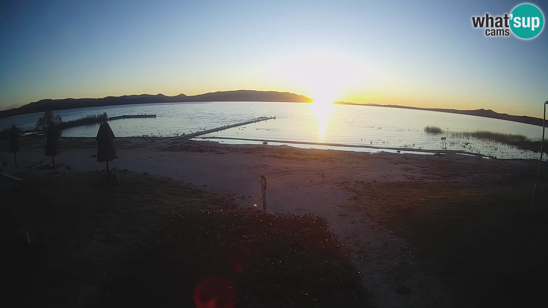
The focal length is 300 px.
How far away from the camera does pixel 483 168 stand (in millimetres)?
25281

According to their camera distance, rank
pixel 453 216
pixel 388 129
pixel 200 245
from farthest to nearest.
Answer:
1. pixel 388 129
2. pixel 453 216
3. pixel 200 245

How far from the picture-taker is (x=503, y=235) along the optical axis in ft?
29.9

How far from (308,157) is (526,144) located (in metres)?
37.3

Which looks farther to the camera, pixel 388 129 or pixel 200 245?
pixel 388 129

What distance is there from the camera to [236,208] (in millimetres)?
12969

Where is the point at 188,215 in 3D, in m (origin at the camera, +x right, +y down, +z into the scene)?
(-2.82, 2.04, 9.91)

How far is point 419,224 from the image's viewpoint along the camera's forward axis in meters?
10.8

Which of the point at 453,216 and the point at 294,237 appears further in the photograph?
the point at 453,216

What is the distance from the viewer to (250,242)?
25.0 feet

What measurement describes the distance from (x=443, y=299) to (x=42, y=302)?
345 inches

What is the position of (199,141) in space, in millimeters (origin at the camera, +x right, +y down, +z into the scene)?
(-10767, -1888, 43531)

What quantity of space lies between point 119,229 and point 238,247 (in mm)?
5042

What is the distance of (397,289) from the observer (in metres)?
7.25

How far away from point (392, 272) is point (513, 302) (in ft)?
8.30

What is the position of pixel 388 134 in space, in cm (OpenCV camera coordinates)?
(2277, -384, 5966)

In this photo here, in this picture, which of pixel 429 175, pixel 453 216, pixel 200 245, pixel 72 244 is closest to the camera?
pixel 200 245

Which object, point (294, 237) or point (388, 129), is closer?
point (294, 237)

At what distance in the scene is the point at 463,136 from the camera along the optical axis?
181 feet

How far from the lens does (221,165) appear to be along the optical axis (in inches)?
941

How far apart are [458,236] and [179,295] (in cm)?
848

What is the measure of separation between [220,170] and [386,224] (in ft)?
43.4

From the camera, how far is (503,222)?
32.6 ft
